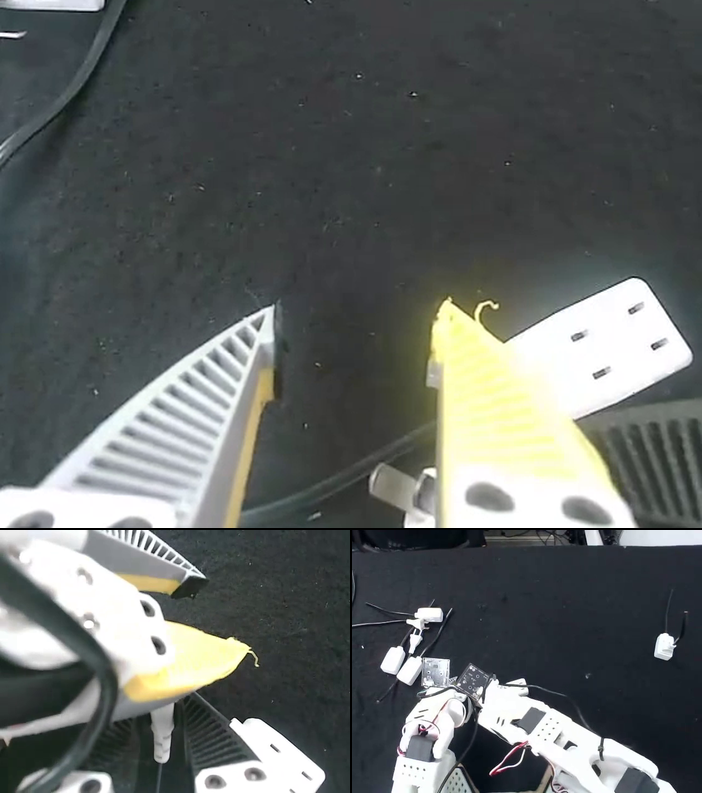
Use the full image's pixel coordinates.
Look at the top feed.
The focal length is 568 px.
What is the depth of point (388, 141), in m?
0.214
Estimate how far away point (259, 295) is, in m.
0.182
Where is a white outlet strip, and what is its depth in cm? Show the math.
Pixel: (597, 346)
Endpoints: (549, 378), (667, 315)
Apparent size = √((667 - 549)² + (378 - 315)²) = 134 px
Actual size ≈ 4.2 cm
Depth = focal length × actual size / apparent size = 568 × 4.2 / 134 = 17.8 cm
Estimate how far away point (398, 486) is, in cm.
16.3
